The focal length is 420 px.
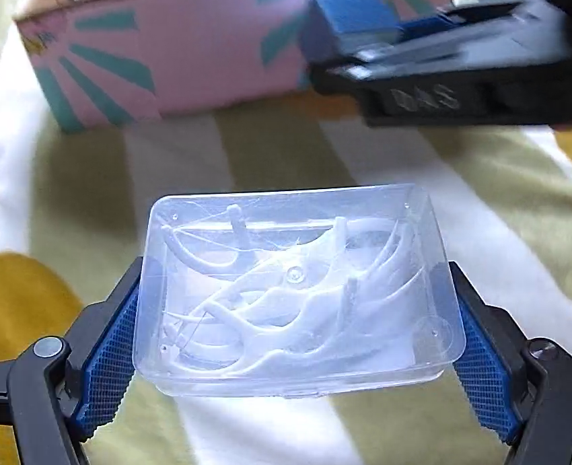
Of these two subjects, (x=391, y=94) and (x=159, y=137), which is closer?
(x=391, y=94)

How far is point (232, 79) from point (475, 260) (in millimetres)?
198

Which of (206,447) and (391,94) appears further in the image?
(206,447)

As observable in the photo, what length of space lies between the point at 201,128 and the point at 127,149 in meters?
0.06

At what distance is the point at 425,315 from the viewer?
106mm

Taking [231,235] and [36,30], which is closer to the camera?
[231,235]

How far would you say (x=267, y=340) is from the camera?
0.11 metres

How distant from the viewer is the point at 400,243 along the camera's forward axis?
0.12 m

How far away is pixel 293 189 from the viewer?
25.8 cm

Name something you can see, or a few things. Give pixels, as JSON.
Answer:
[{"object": "clear case", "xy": [294, 289]}]

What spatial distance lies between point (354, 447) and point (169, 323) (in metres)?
0.11

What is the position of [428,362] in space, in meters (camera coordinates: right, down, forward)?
(0.036, 0.034, 0.099)

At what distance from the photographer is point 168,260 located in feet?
0.38

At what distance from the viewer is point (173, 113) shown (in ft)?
0.93

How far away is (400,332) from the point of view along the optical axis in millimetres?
105

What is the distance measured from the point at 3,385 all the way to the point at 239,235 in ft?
0.25

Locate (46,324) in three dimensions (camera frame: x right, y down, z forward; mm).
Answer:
(-129, 55, 195)

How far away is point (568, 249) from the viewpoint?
0.21 meters
